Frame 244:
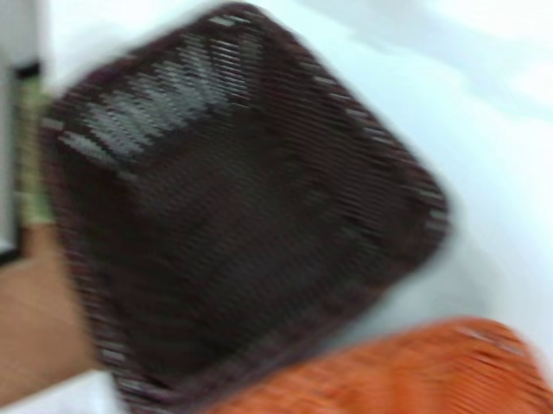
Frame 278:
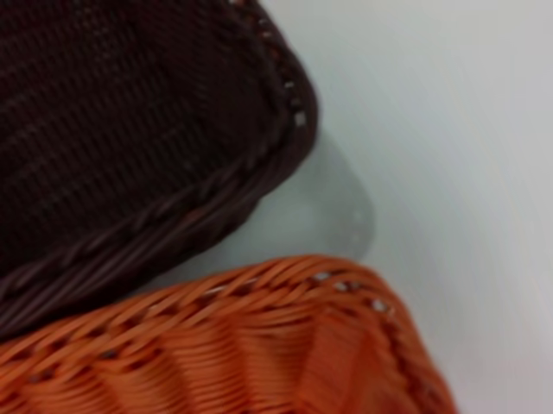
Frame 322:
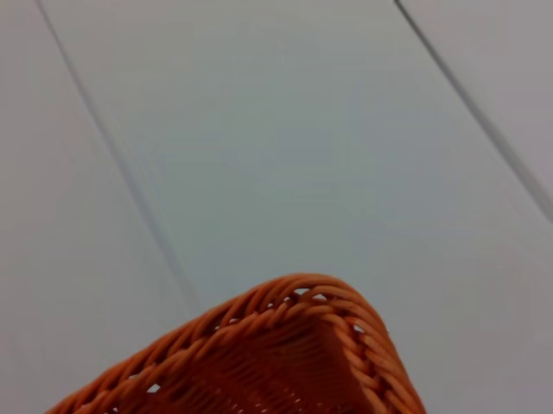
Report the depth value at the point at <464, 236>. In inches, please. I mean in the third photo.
It's about 12.9 inches away.
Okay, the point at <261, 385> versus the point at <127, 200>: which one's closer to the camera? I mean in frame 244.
The point at <261, 385> is closer to the camera.
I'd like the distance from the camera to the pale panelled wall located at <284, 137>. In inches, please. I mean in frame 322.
Looks like 14.4 inches.
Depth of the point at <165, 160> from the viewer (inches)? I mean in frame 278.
Estimated at 11.1 inches.
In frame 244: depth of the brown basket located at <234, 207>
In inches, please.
The depth is 16.5 inches.
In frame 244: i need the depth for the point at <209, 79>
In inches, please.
It's about 17.8 inches away.
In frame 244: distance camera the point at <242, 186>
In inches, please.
I'd estimate 16.9 inches.
